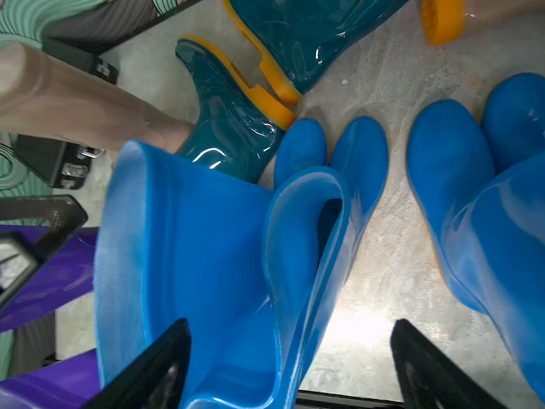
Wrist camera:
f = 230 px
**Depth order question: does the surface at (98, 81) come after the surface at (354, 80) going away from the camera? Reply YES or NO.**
NO

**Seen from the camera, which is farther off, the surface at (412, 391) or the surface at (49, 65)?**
surface at (49, 65)

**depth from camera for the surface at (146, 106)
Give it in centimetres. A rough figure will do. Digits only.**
34

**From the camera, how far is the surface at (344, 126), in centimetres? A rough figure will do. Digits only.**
36

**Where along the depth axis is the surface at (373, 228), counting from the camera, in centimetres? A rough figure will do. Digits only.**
34

